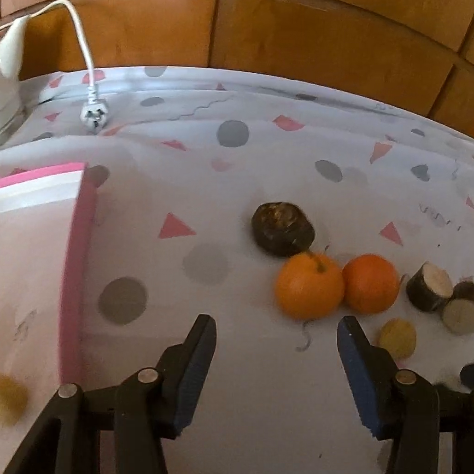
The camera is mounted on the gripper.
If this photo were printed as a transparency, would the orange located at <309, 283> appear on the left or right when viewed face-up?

right

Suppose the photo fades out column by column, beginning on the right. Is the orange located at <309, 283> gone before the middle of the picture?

yes

